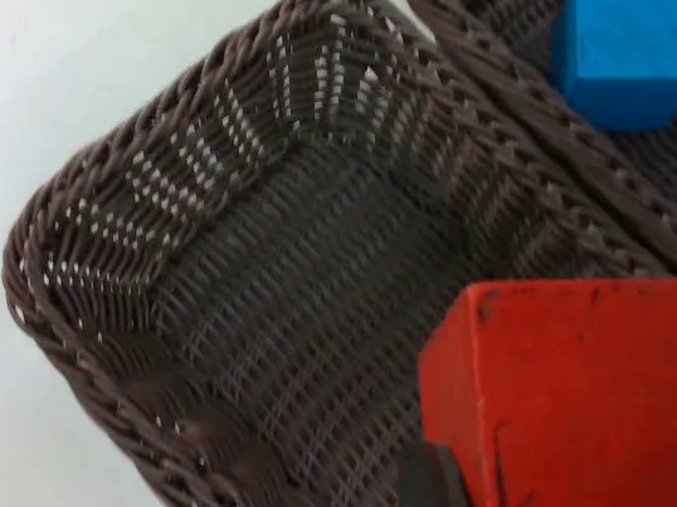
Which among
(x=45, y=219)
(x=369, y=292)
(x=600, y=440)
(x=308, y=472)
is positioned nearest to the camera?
(x=600, y=440)

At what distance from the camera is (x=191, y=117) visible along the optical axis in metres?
0.313

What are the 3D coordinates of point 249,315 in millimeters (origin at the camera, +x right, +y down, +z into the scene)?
(-39, 27, 335)

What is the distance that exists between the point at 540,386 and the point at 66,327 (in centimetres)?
22.7

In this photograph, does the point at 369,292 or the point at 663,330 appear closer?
the point at 663,330

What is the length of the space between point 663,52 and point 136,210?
0.732 ft

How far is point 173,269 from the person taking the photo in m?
0.340

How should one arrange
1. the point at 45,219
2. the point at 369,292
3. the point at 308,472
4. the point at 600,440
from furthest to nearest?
the point at 369,292 → the point at 308,472 → the point at 45,219 → the point at 600,440

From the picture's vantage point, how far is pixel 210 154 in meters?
0.333

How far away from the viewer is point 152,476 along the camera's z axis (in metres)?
0.269

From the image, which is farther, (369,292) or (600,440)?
(369,292)

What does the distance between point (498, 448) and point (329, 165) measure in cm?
27.3

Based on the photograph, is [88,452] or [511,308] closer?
[511,308]

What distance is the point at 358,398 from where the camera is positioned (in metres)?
0.327

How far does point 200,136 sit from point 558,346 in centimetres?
24.9

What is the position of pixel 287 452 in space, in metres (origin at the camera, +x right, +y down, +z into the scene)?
(-0.021, 0.084, 0.320)

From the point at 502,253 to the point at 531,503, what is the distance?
25.2 centimetres

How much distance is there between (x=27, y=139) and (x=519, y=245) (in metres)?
0.235

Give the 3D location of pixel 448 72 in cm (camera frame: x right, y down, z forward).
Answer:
(4.4, -7.3, 31.5)

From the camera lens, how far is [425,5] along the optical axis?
0.318 metres

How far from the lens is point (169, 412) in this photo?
0.949ft

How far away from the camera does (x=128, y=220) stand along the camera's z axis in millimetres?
323

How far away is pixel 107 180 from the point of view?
30.5 centimetres
